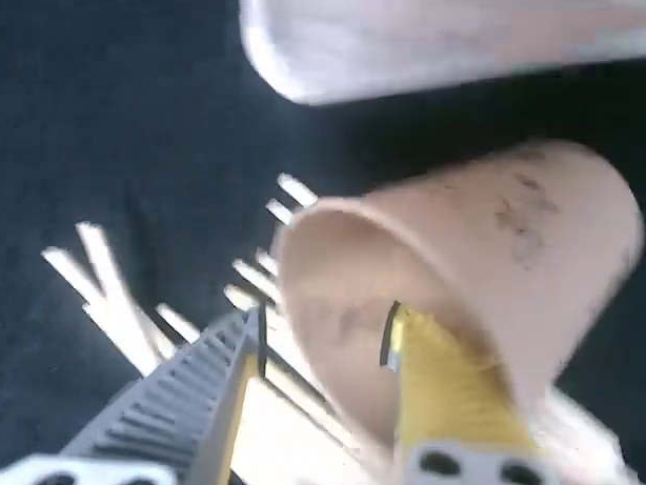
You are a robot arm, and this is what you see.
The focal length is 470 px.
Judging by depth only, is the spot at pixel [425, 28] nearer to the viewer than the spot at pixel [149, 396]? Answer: no
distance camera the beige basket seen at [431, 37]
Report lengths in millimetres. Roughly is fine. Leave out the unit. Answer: 154
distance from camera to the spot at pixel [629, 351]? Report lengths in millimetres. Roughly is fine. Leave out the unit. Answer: 201
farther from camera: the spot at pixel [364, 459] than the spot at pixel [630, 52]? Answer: yes
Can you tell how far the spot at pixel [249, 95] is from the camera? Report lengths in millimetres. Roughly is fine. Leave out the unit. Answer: 157
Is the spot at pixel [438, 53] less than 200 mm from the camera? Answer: yes
